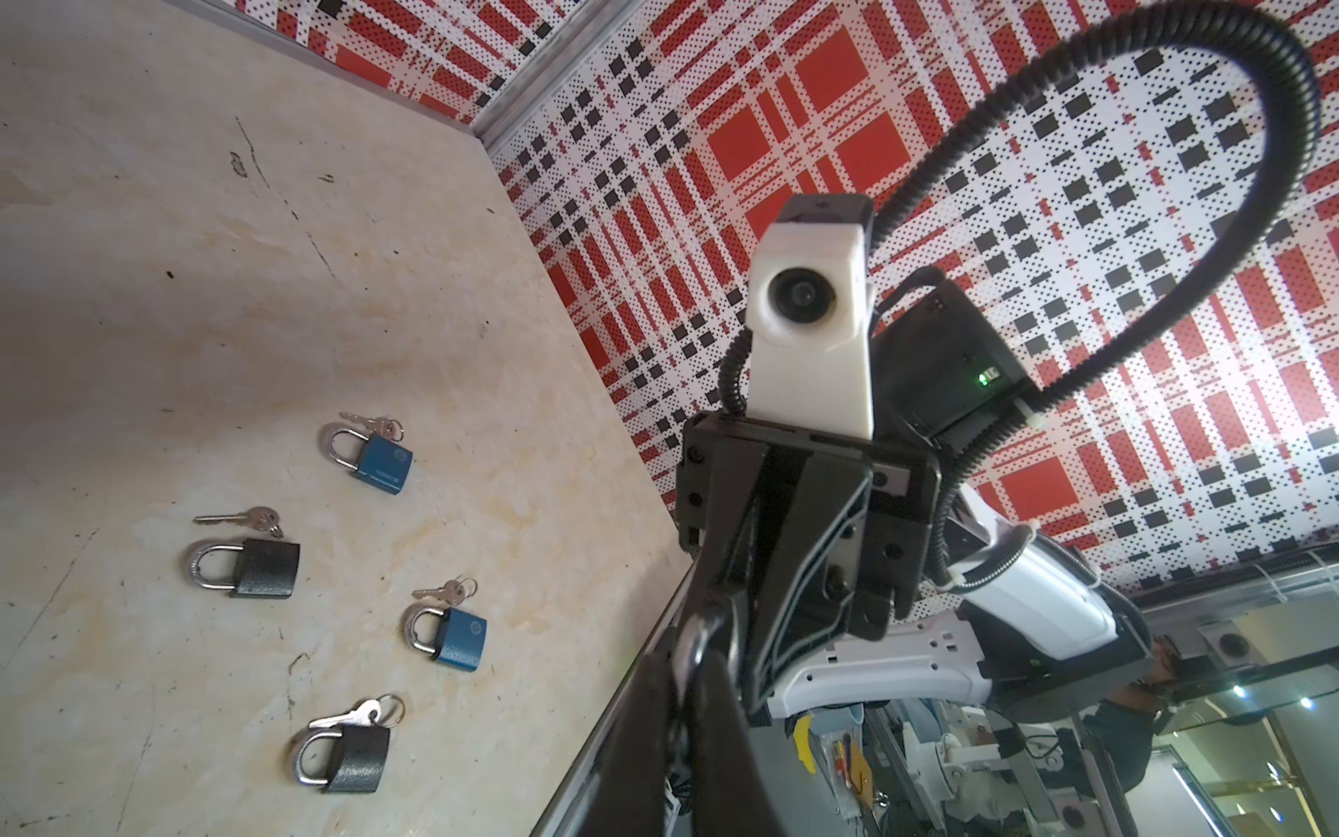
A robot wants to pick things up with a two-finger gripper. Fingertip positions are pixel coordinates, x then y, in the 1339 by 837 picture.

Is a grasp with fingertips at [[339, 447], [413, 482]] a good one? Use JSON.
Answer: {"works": true}

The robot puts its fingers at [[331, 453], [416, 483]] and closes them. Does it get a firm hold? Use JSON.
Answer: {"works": true}

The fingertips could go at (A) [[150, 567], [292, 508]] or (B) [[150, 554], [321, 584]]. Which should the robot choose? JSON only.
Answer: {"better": "B", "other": "slips"}

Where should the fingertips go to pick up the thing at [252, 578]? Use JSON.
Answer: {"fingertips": [[229, 619], [257, 525]]}

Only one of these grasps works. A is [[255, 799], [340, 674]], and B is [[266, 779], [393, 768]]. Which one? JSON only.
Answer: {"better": "B", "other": "slips"}

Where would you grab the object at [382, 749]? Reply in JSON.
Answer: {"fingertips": [[333, 824], [364, 700]]}

